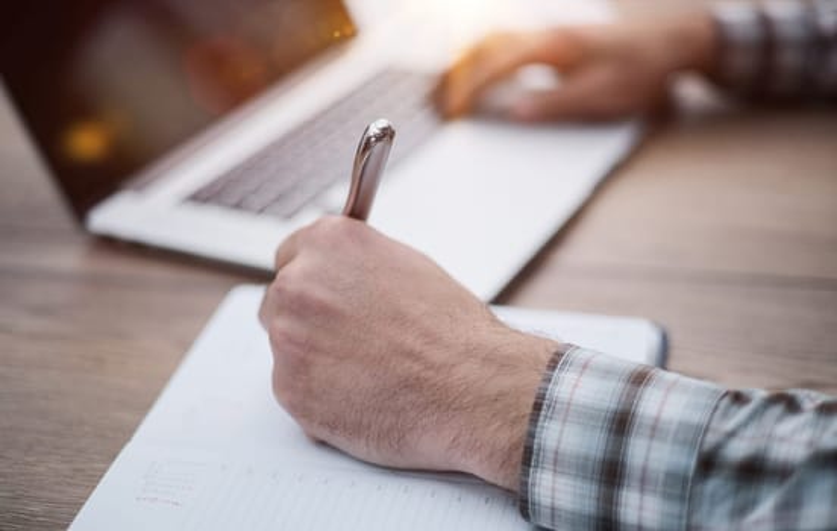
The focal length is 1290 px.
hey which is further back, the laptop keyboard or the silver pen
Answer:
the laptop keyboard
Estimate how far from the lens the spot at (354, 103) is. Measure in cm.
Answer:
82.6 cm
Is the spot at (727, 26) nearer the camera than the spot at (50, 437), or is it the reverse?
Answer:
the spot at (50, 437)
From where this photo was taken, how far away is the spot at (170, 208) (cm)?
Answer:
73.0 cm
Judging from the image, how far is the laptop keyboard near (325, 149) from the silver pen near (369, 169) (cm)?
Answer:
20.9 cm
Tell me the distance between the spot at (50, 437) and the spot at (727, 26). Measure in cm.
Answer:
51.4 cm
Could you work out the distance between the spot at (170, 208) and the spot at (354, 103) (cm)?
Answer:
15.6 cm
